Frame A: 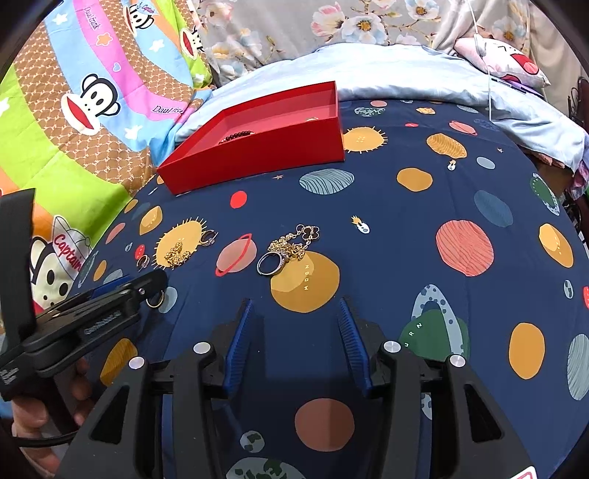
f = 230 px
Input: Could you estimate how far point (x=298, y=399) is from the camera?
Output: The z-distance from the camera to point (x=298, y=399) is 0.100 m.
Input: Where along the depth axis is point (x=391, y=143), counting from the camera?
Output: The camera's distance to point (x=391, y=143) comes out to 0.227 m.
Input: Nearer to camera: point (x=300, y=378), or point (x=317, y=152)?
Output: Out of point (x=300, y=378) and point (x=317, y=152), closest to the camera is point (x=300, y=378).
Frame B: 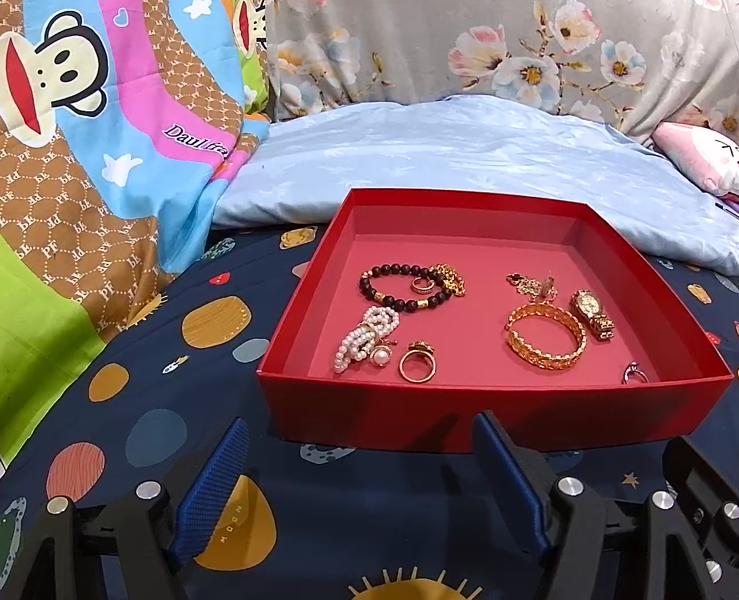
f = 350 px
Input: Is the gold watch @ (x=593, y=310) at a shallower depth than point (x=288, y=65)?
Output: Yes.
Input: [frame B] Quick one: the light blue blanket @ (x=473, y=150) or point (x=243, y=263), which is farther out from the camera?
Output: Comparing the light blue blanket @ (x=473, y=150) and point (x=243, y=263), the more distant object is the light blue blanket @ (x=473, y=150).
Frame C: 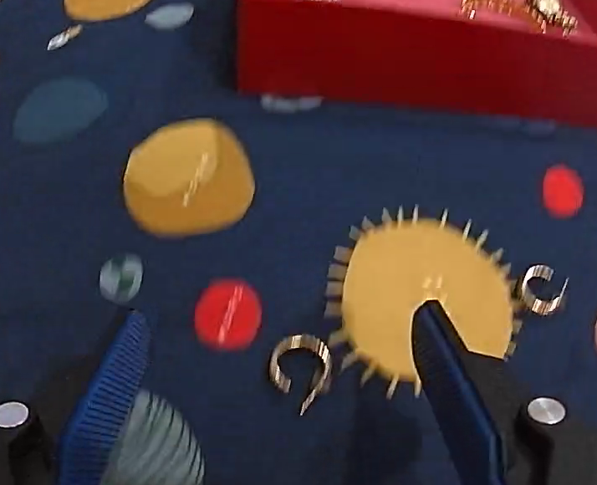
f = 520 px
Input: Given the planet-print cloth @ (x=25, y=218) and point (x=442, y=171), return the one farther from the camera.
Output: In terms of distance to the camera, between the planet-print cloth @ (x=25, y=218) and point (x=442, y=171) the larger belongs to point (x=442, y=171).
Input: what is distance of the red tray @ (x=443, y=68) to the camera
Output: The camera sees the red tray @ (x=443, y=68) at a depth of 0.194 m.
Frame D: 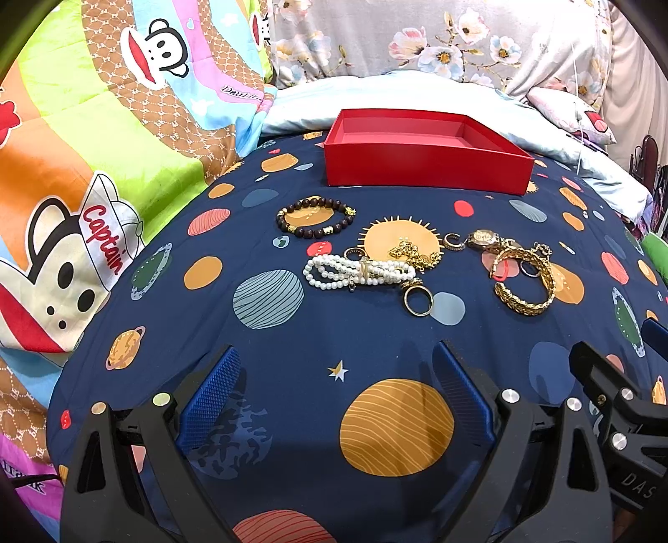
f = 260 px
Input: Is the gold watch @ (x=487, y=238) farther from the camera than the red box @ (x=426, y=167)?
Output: No.
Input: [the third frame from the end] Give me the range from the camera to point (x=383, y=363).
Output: The camera is separated from point (x=383, y=363) by 0.196 m.
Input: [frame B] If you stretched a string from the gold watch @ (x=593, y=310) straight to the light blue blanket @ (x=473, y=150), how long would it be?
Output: Taking depth into account, the gold watch @ (x=593, y=310) and the light blue blanket @ (x=473, y=150) are 0.410 m apart.
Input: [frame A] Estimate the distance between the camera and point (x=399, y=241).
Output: The depth of point (x=399, y=241) is 0.143 m.
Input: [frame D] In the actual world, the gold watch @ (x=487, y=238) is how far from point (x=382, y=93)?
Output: A straight line from the gold watch @ (x=487, y=238) to point (x=382, y=93) would be 0.700 m long.
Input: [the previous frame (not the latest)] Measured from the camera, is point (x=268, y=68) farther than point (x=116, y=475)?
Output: Yes.
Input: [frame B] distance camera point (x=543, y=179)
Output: The distance between the lens and point (x=543, y=179) is 0.408 m.
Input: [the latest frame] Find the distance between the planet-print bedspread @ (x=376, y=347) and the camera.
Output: The distance from the camera to the planet-print bedspread @ (x=376, y=347) is 0.135 m.
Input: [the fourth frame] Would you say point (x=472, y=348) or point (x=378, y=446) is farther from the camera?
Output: Given point (x=472, y=348) and point (x=378, y=446), the farther one from the lens is point (x=472, y=348).
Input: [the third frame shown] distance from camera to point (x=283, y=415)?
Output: The camera is separated from point (x=283, y=415) by 0.137 m.
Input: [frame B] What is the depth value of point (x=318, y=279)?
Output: In camera coordinates, point (x=318, y=279) has a depth of 0.219 m.
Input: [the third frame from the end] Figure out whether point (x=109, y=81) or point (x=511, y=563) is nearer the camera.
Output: Between point (x=511, y=563) and point (x=109, y=81), the one more in the foreground is point (x=511, y=563).
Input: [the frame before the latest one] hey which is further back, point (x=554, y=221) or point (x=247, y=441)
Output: Comparing how far point (x=554, y=221) and point (x=247, y=441) are from the camera, the farther is point (x=554, y=221).
